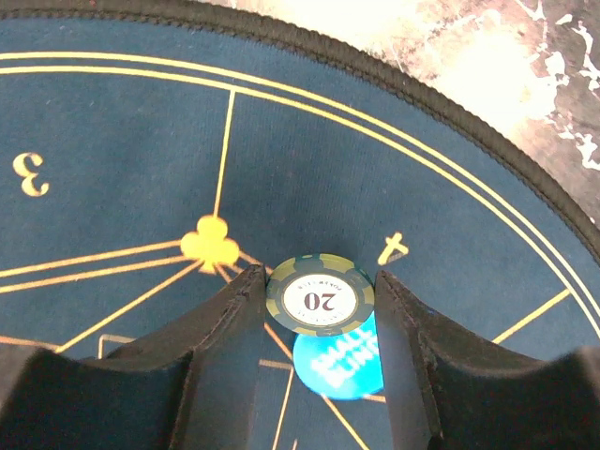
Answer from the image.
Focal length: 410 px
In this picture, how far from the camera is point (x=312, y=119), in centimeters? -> approx. 15.5 centimeters
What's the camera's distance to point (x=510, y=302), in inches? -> approx. 7.0 inches
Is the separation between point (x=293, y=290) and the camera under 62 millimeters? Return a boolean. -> false
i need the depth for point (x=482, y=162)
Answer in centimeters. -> approx. 15.9 centimeters
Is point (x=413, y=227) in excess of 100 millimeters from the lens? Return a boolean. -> true
